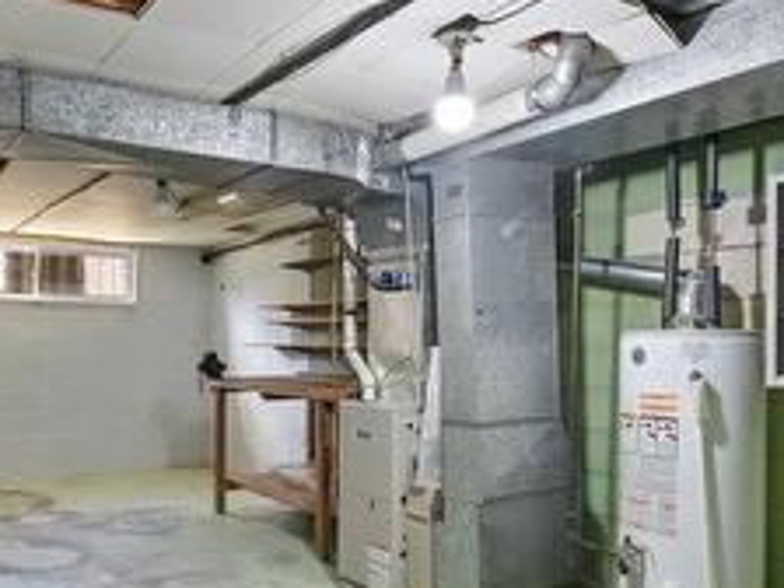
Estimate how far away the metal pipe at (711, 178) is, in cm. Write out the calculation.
Edge pixels: (704, 139), (716, 211)
Actual size: about 29.3 cm
Apparent size = sqrt((716 - 704)^2 + (211 - 139)^2) = 73 px
Focal length: about 790 px
Distance = focal length * actual size / apparent size = 790 * 29.3 / 73 = 317.1 cm
